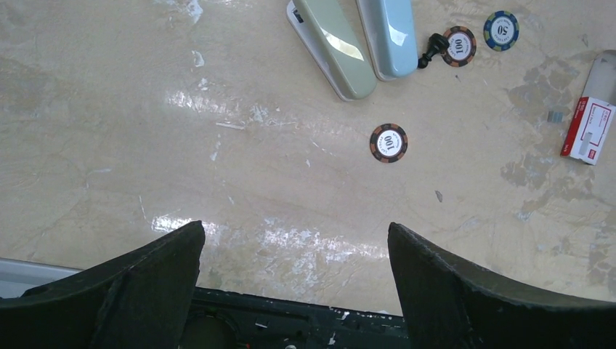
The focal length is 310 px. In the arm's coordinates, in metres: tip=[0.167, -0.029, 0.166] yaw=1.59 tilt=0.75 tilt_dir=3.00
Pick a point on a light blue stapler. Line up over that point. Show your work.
Light blue stapler: at (386, 14)
Spot straight below the gripper: (278, 185)
Offset right in the picture ≈ 0.085 m
Offset up in the picture ≈ 0.147 m
Picture right, in the arm's axes = (cos(yaw), sin(yaw)) = (cos(1.59), sin(1.59)) = (-0.019, 1.000)
Picture up, in the arm's axes = (-sin(yaw), cos(yaw)) = (-1.000, -0.019)
Move = offset right × picture right + offset up × picture up = 0.085 × (-0.019, 1.000) + 0.147 × (-1.000, -0.019) = (-0.149, 0.082) m
New position = tip + move = (0.167, -0.029) + (-0.149, 0.082) = (0.018, 0.053) m
Distance to move = √((-0.149)² + 0.082²) = 0.170 m
Lined up before the move (within 0.02 m)? 0.170 ≥ 0.02, so no
